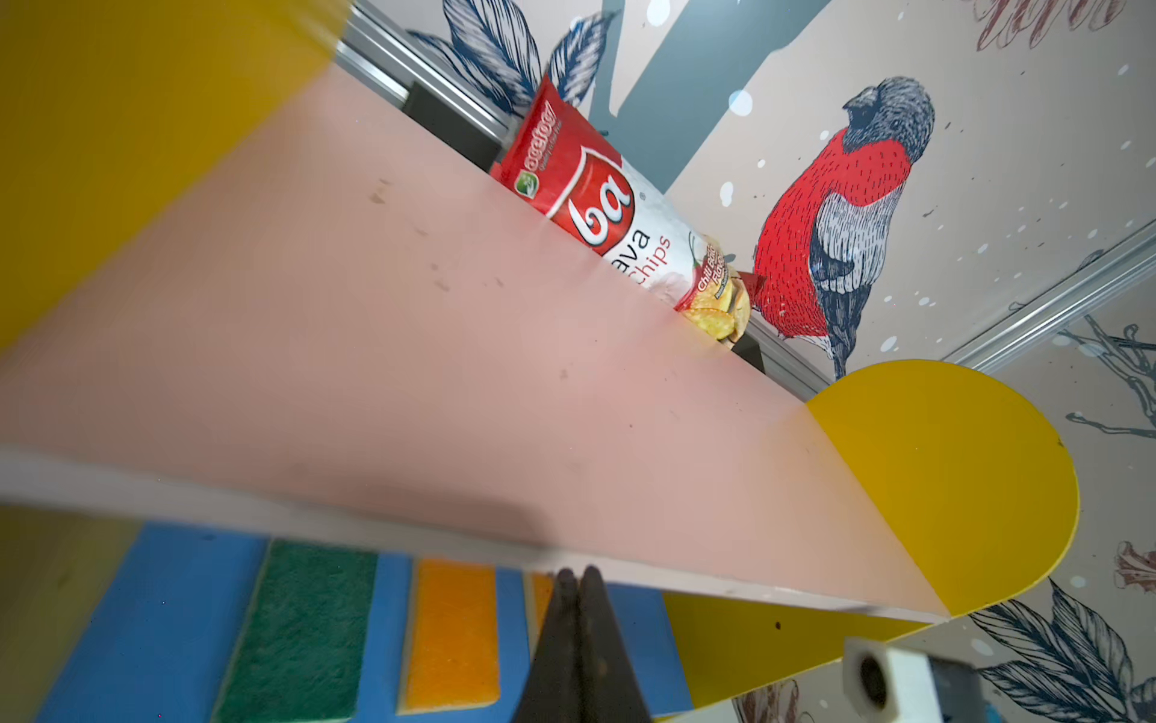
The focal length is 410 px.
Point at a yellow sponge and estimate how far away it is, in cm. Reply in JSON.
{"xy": [451, 631], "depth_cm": 30.9}
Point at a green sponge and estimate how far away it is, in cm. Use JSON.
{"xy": [294, 669], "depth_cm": 24.2}
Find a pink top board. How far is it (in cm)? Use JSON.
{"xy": [351, 337], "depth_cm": 10.1}
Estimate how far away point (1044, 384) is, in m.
0.564
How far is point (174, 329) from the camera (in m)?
0.076
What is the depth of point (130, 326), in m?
0.071
